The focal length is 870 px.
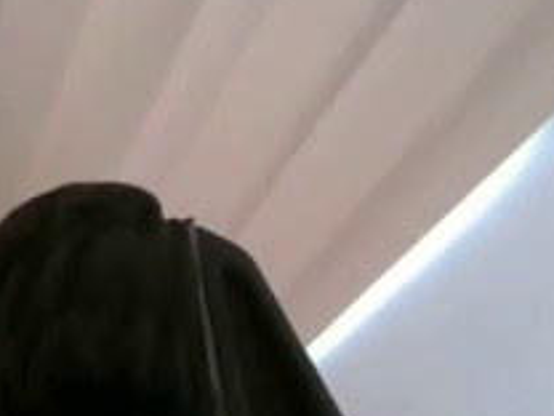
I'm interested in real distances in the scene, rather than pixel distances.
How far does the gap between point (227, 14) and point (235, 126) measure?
16.4cm

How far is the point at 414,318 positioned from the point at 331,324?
19.2cm

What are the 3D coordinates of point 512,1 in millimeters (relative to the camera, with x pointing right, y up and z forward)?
(227, 202, 951)

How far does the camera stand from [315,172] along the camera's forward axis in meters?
1.120

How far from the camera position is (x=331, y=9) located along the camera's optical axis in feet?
3.051

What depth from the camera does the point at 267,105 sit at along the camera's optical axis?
102.4cm

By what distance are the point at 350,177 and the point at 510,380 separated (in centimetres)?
30.6

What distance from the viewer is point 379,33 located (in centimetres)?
96.4

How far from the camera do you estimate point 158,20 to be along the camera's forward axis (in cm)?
90.6

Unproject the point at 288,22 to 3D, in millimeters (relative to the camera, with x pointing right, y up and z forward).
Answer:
(9, 188, 934)

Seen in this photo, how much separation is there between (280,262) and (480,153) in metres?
0.308

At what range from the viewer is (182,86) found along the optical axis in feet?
3.225

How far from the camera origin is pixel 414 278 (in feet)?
4.062

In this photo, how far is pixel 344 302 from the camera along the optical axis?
1.338 meters

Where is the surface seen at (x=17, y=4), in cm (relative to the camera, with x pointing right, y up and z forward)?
(-25.7, 20.4, 85.6)

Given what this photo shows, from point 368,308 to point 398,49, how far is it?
457 millimetres

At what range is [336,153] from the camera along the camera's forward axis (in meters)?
1.098

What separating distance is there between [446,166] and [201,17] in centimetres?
38.1
